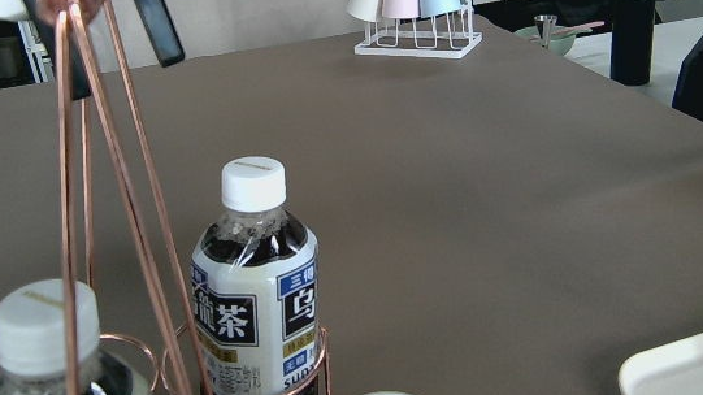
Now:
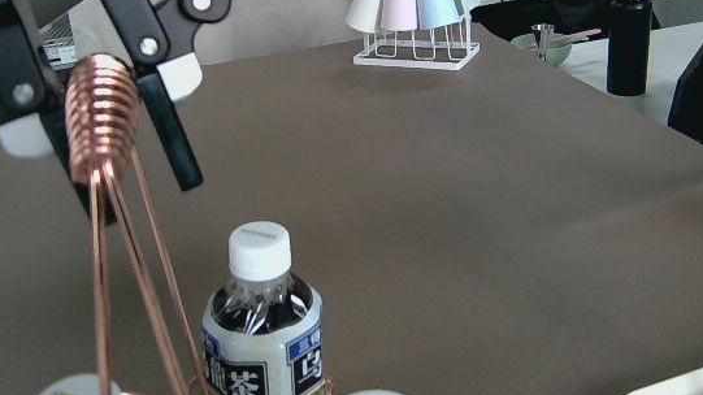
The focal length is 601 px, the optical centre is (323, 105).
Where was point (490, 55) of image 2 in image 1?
[492, 44]
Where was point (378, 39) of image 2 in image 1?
[380, 30]
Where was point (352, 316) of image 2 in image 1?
[350, 285]
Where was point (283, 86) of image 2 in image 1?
[284, 74]
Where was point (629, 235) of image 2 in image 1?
[633, 209]
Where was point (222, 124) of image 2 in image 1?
[222, 109]
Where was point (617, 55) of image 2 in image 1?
[621, 43]
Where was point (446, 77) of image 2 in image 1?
[447, 65]
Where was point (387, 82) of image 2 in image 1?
[389, 69]
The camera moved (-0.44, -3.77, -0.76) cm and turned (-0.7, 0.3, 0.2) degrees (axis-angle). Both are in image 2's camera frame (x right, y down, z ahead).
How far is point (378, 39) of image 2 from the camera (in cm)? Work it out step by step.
In image 1: (380, 30)
Lens distortion: small
With the camera's turn undone = (380, 30) rotated by (0.7, -0.3, -0.2) degrees = (377, 22)
Shift in y = 22 − 39 = -17 px
Pixels from centre = 22 − 105 = -83 px
Depth = (focal length × move down − pixels from centre × move ahead) ÷ shift = (601 × (-3.77) − (-83) × (-0.76)) ÷ (-17) = (-2265.77 − 63.08) ÷ (-17) = -2328.85 ÷ (-17) = 137.0 cm
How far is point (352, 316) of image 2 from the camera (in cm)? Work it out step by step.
In image 1: (350, 285)
Lens distortion: small
With the camera's turn undone = (350, 285) rotated by (0.7, -0.3, -0.2) degrees = (347, 277)
Shift in y = 277 − 316 = -39 px
Pixels from centre = 277 − 105 = 172 px
Depth = (focal length × move down − pixels from centre × move ahead) ÷ shift = (601 × (-3.77) − 172 × (-0.76)) ÷ (-39) = (-2265.77 − (-130.72)) ÷ (-39) = -2135.05 ÷ (-39) = 54.7 cm
